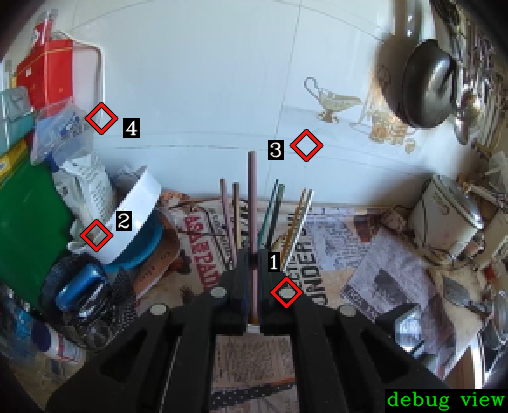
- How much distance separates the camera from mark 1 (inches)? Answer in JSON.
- {"result_in": 3.1}
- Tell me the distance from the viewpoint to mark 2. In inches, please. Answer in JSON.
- {"result_in": 7.7}
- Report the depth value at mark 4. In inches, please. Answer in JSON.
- {"result_in": 10.5}
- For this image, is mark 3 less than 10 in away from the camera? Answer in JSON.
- {"result": false}
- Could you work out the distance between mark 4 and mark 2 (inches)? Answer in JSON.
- {"result_in": 9.4}
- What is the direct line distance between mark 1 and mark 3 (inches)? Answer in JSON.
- {"result_in": 13.8}
